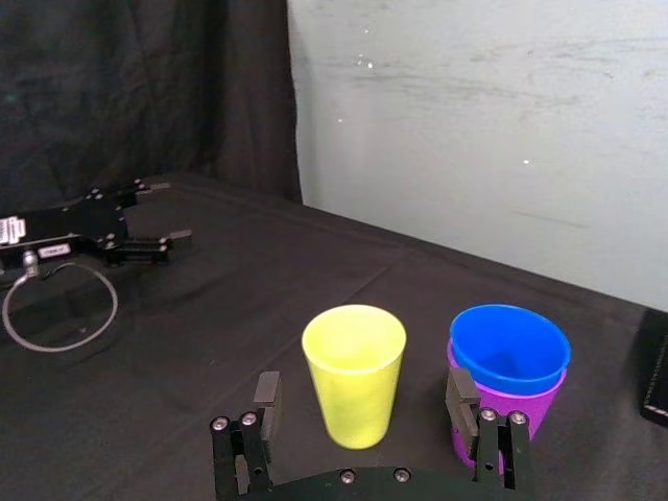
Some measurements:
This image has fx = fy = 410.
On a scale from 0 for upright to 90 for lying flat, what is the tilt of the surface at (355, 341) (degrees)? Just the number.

8

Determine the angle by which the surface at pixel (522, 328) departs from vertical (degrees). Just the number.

6

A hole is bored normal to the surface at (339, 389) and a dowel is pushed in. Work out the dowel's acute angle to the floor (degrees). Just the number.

9

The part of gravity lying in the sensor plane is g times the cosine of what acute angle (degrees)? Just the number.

29

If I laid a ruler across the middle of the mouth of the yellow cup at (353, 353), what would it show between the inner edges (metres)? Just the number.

0.06

